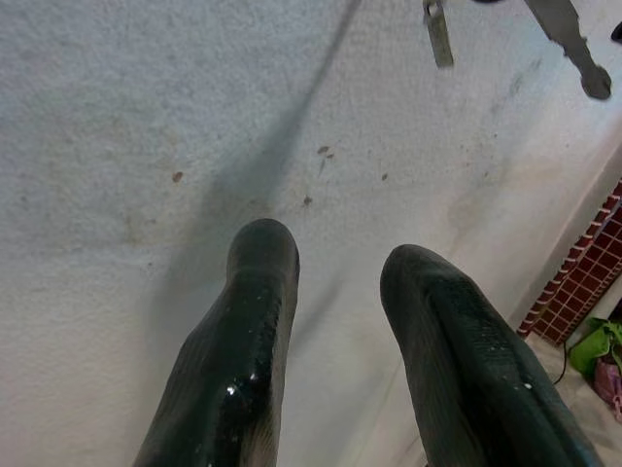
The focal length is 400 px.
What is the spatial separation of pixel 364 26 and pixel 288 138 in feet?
0.184

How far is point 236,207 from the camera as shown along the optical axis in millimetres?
171

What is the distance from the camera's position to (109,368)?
7.07 inches

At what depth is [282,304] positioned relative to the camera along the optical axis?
6.9 cm

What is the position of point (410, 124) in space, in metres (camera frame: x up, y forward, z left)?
(0.058, 0.215, -0.053)

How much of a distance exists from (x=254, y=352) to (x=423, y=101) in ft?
0.618

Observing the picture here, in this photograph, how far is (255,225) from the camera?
0.315ft

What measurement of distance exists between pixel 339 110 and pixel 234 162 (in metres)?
0.055

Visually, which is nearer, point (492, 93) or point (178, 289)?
point (178, 289)

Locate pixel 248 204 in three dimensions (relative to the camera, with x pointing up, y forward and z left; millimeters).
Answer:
(11, 174, 29)

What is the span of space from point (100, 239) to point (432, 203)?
215mm

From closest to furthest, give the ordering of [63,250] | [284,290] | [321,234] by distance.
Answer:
1. [284,290]
2. [63,250]
3. [321,234]

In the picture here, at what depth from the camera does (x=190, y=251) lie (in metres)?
0.169

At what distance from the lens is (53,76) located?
0.107 metres

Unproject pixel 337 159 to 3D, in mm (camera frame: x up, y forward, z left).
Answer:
(35, 194, -12)

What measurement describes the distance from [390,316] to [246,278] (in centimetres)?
4.4

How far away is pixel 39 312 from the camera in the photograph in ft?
0.473

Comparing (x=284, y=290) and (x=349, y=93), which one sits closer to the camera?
(x=284, y=290)

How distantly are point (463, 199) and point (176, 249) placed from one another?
9.03 inches

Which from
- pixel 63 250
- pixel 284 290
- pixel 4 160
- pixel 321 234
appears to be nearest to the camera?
pixel 284 290

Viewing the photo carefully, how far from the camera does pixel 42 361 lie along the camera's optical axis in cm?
15.7

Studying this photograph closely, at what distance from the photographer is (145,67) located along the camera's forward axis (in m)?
0.119

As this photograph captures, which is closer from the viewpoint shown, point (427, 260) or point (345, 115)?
point (427, 260)
